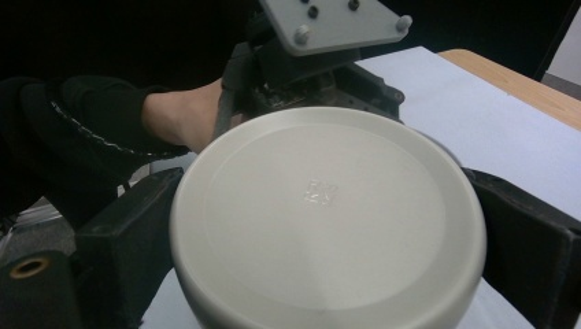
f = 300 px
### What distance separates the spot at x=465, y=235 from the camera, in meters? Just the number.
0.068

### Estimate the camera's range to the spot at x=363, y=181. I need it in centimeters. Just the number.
8.0

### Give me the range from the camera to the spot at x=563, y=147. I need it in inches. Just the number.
13.0

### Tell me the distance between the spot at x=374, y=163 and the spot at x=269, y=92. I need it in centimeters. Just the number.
8.8

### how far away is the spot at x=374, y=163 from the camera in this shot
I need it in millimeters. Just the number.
84

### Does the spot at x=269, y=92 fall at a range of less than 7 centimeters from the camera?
No

